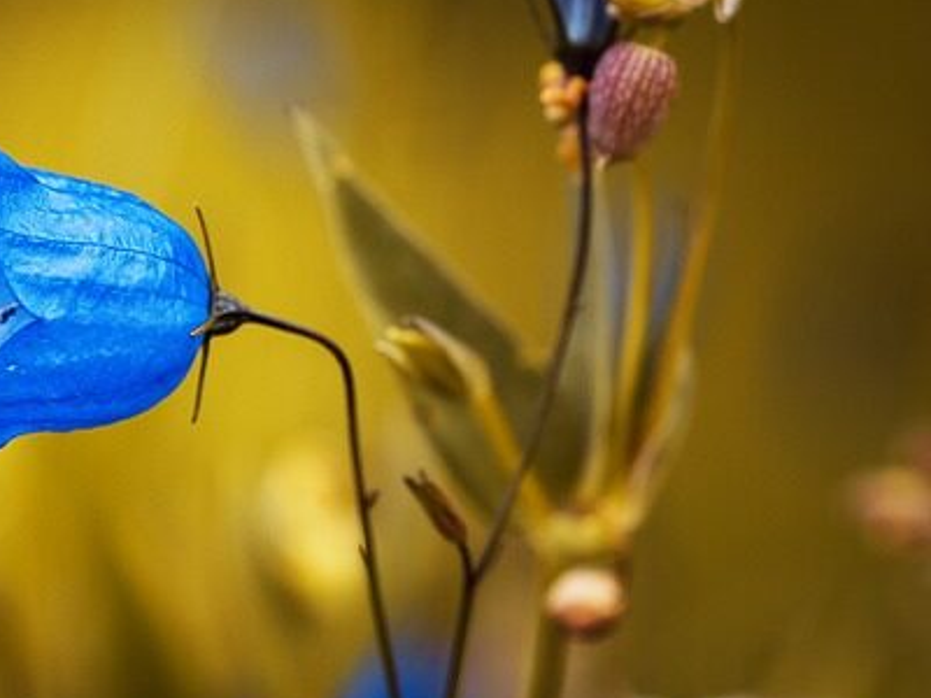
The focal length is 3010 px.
> Not the length, the width: how wide is the green leaf @ [450, 308]?
around 1 cm
